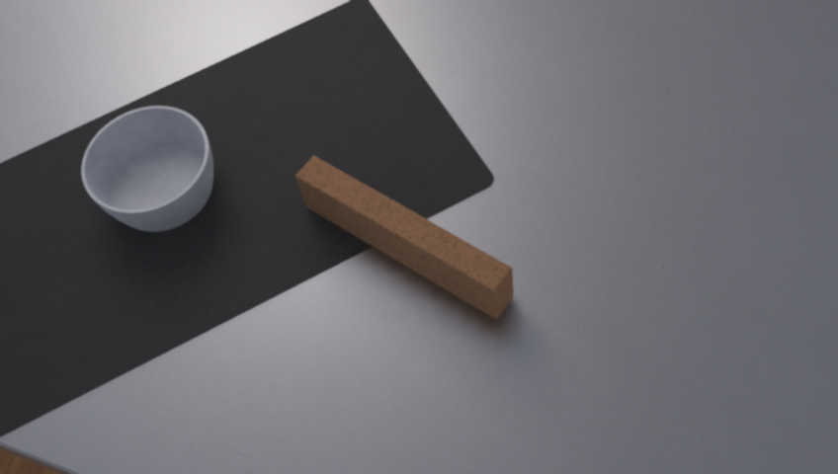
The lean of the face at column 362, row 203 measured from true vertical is 90 deg.
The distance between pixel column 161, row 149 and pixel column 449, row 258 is 29.2 cm.
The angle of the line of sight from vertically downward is 31 deg.
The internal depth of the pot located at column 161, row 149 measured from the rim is 3.9 cm.
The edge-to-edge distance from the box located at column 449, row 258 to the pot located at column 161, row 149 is 7.7 cm.
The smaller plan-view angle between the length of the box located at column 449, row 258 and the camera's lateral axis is 36 deg.
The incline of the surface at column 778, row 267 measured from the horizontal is 0 deg.
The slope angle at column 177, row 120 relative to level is 83 deg.
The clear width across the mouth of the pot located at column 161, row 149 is 10.0 cm.
